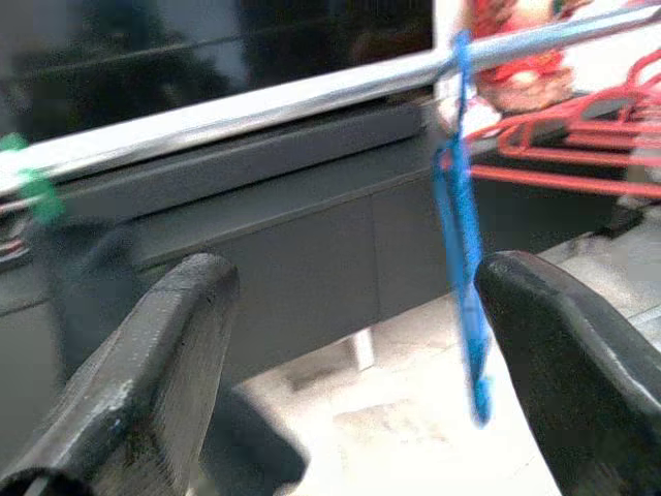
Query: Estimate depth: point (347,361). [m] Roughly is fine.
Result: 1.12 m
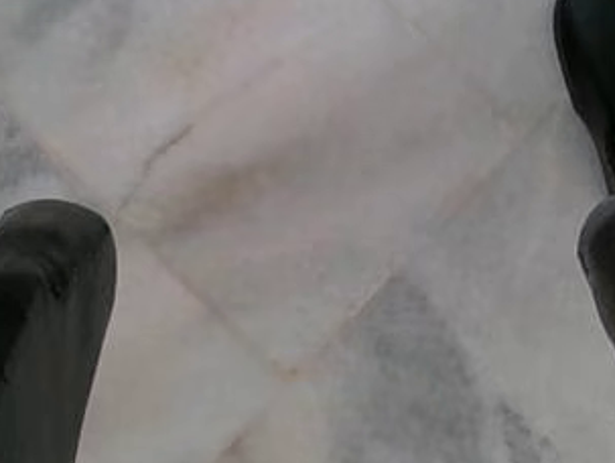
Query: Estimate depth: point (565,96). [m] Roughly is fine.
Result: 0.58 m
